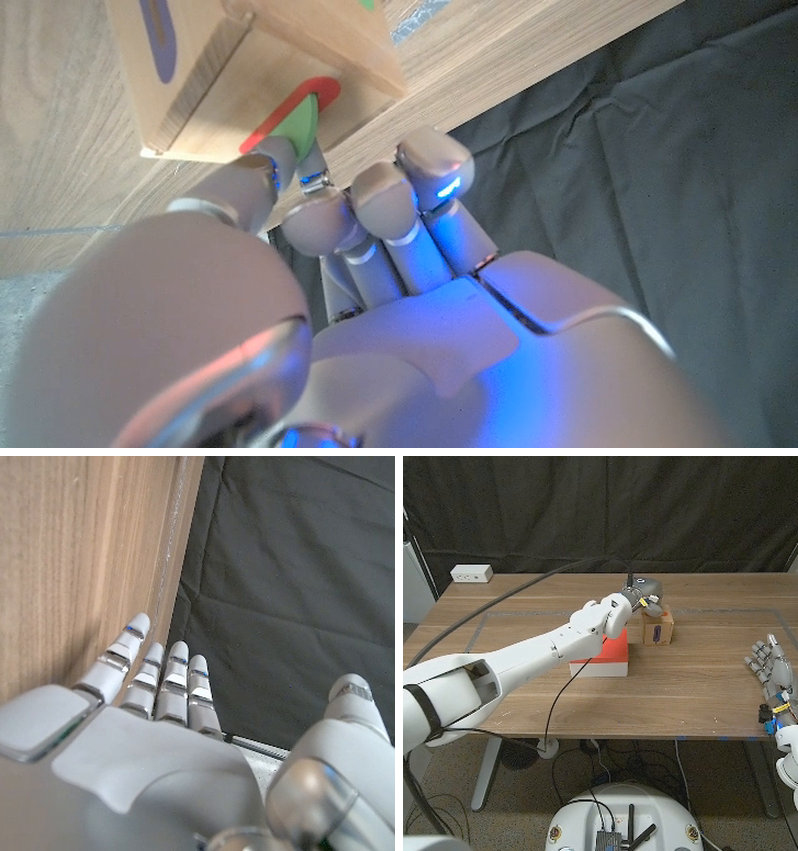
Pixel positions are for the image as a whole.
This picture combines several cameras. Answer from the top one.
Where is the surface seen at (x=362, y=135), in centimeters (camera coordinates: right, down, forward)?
(-4.2, -12.1, 38.0)

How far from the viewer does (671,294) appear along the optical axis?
384mm

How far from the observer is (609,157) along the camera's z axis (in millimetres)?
391

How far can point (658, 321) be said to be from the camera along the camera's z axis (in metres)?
0.395

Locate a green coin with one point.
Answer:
[295, 125]

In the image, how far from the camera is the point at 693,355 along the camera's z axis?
0.384 metres

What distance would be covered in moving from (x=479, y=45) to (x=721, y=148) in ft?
1.088

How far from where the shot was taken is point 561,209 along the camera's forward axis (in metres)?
0.428

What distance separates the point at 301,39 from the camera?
0.090 meters

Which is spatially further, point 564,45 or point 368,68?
point 564,45

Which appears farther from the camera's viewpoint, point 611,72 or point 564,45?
point 611,72

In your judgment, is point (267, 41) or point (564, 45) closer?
point (267, 41)

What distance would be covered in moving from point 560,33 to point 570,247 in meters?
0.275

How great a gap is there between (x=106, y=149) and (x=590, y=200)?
0.570 meters

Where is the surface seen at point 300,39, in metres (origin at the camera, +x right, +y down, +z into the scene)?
(-0.030, -0.057, 0.090)

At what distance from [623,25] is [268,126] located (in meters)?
0.418

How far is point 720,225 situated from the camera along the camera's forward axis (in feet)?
1.153

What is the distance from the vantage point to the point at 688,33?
333mm
